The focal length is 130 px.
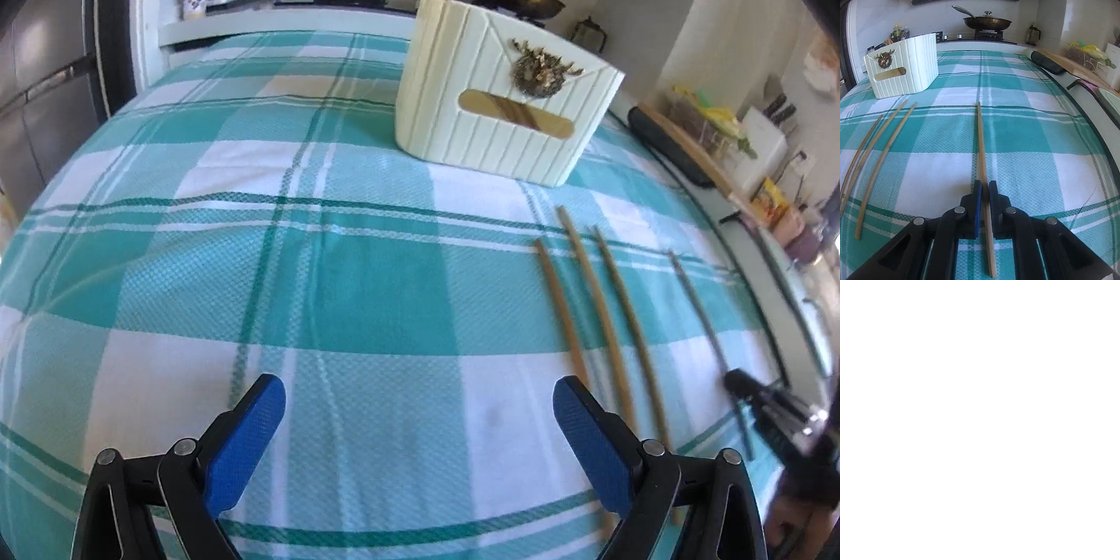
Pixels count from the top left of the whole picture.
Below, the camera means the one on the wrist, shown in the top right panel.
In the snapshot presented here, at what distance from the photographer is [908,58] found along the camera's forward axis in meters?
0.189

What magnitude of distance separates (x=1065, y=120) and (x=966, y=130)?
17.7 centimetres

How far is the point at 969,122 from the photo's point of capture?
18.7 centimetres

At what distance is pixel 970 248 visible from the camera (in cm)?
8.3

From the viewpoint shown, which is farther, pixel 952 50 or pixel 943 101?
pixel 952 50

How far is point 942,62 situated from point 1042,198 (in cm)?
49.2

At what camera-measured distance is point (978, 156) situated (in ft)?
0.487

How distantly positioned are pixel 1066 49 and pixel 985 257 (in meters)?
0.941

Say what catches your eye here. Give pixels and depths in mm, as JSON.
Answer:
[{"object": "teal-and-white checked cloth", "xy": [1030, 129], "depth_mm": 181}, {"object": "single wooden chopstick", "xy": [981, 140], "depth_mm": 163}]

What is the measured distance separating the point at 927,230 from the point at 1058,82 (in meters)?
0.416

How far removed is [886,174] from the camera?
0.409 ft

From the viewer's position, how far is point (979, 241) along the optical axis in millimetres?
88

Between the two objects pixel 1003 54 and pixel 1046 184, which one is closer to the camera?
pixel 1046 184

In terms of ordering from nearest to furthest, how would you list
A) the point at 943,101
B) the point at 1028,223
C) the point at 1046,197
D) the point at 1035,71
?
the point at 1028,223 → the point at 1046,197 → the point at 943,101 → the point at 1035,71

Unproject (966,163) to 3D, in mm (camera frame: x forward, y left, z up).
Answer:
(142, 15, -25)

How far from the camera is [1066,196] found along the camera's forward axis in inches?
4.47

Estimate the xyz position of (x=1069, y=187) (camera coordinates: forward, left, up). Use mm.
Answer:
(120, -103, -53)

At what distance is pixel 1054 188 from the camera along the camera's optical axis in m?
0.121
